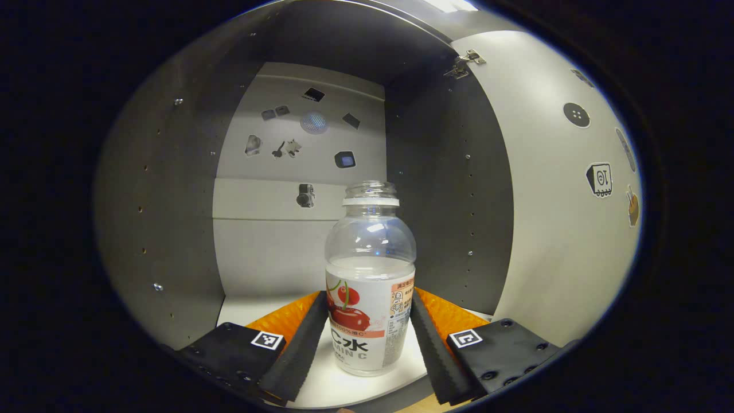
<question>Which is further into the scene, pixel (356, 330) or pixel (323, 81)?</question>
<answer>Pixel (323, 81).</answer>
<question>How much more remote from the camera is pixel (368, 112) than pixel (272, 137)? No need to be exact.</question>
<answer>Approximately 0.11 meters.</answer>
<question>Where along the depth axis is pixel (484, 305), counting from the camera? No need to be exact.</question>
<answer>Approximately 0.18 meters.</answer>
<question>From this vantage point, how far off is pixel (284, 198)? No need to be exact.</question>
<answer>Approximately 0.29 meters.</answer>
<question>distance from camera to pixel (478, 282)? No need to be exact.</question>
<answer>Approximately 0.20 meters.</answer>
